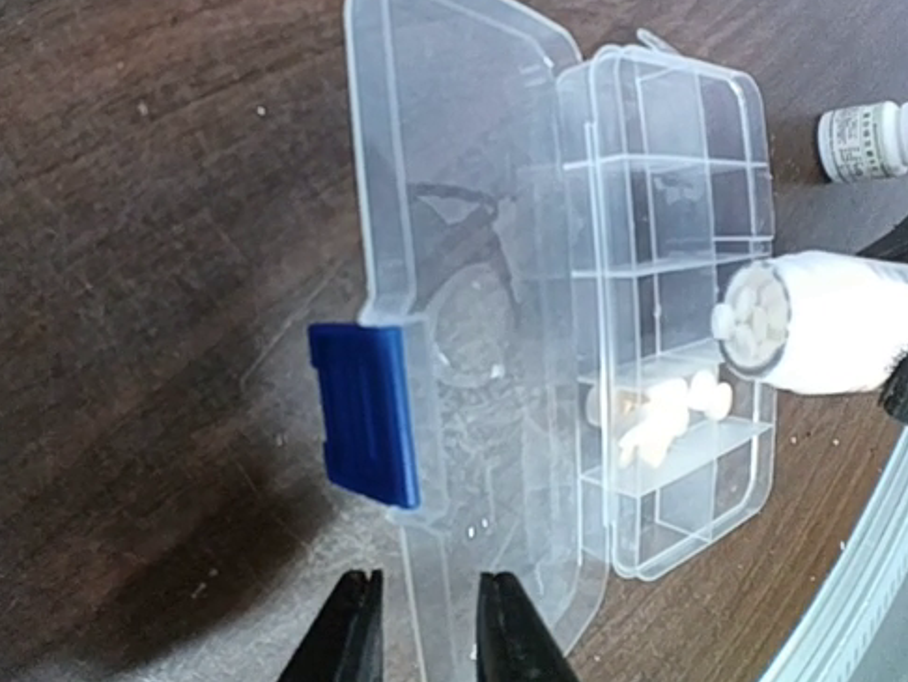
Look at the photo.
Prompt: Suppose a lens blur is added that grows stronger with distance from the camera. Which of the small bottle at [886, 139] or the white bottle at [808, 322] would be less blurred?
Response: The white bottle.

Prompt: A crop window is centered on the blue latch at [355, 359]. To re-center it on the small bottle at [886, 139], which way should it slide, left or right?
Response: Right.

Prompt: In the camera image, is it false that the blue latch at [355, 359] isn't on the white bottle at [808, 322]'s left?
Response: Yes.

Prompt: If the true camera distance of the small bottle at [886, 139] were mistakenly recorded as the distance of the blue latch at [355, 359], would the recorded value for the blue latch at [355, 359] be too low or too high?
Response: Too high.

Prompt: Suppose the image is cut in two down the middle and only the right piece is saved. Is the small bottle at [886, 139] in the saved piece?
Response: Yes.

